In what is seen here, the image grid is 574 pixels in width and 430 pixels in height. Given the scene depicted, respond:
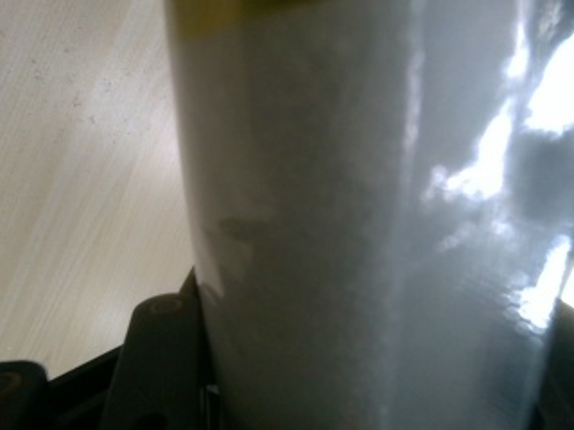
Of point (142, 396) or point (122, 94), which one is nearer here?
point (142, 396)

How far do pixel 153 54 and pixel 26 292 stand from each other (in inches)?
6.28

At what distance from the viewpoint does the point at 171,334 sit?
0.222ft

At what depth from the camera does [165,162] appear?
1.038ft

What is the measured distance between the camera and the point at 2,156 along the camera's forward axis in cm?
17.2

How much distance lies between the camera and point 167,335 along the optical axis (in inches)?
2.65

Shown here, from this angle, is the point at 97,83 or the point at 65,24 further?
the point at 97,83

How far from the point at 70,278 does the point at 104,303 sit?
0.070 metres

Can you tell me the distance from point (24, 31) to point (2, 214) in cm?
8.3

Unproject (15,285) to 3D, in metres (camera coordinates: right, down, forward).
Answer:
(-0.147, 0.038, 0.212)

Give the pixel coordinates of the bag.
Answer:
(365,223)

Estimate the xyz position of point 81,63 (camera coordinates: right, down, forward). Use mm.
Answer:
(-100, -74, 191)

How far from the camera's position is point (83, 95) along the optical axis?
7.91 inches

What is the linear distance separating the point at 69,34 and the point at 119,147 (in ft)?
0.265

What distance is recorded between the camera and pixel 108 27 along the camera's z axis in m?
0.198

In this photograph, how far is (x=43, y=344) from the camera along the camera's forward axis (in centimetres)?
26.1

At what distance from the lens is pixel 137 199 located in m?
0.297

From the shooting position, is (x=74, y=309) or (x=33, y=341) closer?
(x=33, y=341)
